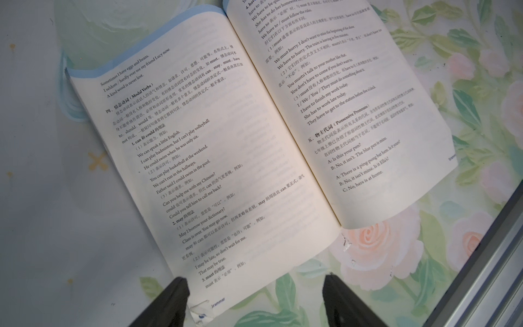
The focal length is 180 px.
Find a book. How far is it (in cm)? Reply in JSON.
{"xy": [271, 126], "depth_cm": 19.5}
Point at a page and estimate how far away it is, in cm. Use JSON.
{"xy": [215, 172], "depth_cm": 19.0}
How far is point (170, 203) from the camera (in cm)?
18.7
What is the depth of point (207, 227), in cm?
18.8
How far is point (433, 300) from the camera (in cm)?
20.9
